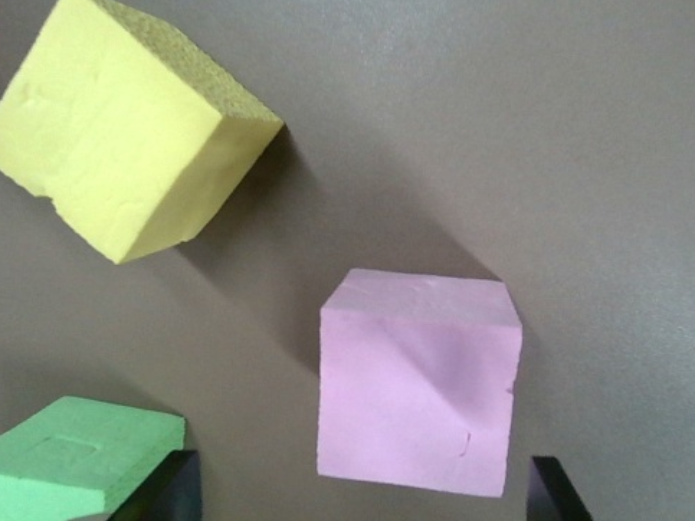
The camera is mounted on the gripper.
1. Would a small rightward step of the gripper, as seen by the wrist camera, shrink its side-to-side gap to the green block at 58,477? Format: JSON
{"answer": "no"}
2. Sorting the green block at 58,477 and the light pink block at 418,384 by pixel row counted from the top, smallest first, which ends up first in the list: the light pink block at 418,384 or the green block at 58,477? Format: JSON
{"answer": "the light pink block"}
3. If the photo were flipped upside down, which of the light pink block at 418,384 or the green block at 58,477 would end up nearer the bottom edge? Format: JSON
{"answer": "the light pink block"}
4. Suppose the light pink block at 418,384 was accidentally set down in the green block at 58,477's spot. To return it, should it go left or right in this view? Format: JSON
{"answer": "right"}
